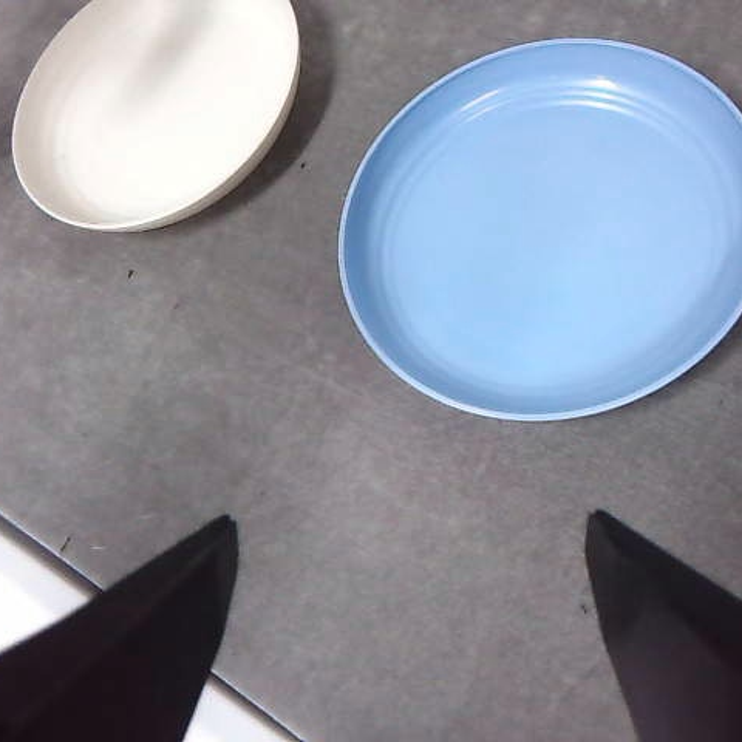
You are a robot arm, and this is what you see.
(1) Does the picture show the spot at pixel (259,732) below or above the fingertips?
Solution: below
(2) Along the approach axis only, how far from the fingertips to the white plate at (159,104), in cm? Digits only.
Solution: 36.9
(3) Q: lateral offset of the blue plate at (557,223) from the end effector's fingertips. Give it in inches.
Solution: right 2.9
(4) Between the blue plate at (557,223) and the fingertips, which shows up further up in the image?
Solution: the blue plate at (557,223)
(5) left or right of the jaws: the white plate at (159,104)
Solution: left
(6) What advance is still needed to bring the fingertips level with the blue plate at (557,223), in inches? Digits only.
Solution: 9.7
